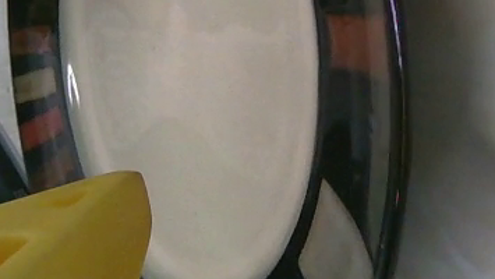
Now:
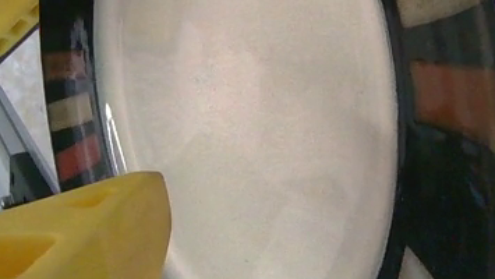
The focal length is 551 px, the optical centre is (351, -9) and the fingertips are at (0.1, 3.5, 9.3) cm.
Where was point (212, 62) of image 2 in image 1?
[167, 32]
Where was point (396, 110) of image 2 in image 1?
[317, 64]
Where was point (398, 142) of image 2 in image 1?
[317, 90]
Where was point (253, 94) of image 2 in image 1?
[201, 59]
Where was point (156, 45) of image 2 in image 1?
[118, 19]
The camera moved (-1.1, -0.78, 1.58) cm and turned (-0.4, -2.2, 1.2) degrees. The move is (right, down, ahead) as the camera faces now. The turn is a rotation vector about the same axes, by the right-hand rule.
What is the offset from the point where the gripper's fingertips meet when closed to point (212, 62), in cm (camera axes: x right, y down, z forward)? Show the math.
Match in image 1: (167, 32)
Lens distortion: small
With the camera's turn undone = (167, 32) rotated by (0.4, 2.2, -1.2) degrees = (191, 31)
Shift in y = 31 - 62 = -31 px
Pixels from centre = 31 - (-9) = 40 px
Depth = (focal length * move down - pixels from centre * move ahead) / shift = (551 * (-0.78) - 40 * 1.58) / (-31) = (-429.78 - 63.2) / (-31) = -492.98 / (-31) = 15.9 cm
Right of the camera = (x - centre x) * depth / focal length = (212 - 351) * 15.9 / 551 = -4.0 cm
Down from the camera = (y - centre y) * depth / focal length = (62 - (-9)) * 15.9 / 551 = 2.0 cm
From the fingertips = (right, down, depth) - fingertips = (-4.0, 2.0, 15.9) - (0.1, 3.5, 9.3) = (-4.1, -1.5, 6.6) cm
Between the fingers? no
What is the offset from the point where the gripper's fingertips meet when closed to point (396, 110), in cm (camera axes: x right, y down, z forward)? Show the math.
Match in image 1: (317, 64)
Lens distortion: small
With the camera's turn undone = (317, 64) rotated by (0.4, 2.2, -1.2) degrees = (340, 60)
Shift in x = 340 - 396 = -56 px
Pixels from centre = 340 - 351 = -11 px
Depth = (focal length * move right - pixels from centre * move ahead) / shift = (551 * (-1.1) - (-11) * 1.58) / (-56) = (-606.1 - (-17.38)) / (-56) = -588.72 / (-56) = 10.5 cm
Right of the camera = (x - centre x) * depth / focal length = (396 - 351) * 10.5 / 551 = 0.9 cm
Down from the camera = (y - centre y) * depth / focal length = (110 - (-9)) * 10.5 / 551 = 2.3 cm
From the fingertips = (right, down, depth) - fingertips = (0.9, 2.3, 10.5) - (0.1, 3.5, 9.3) = (0.8, -1.2, 1.2) cm
Between the fingers? no
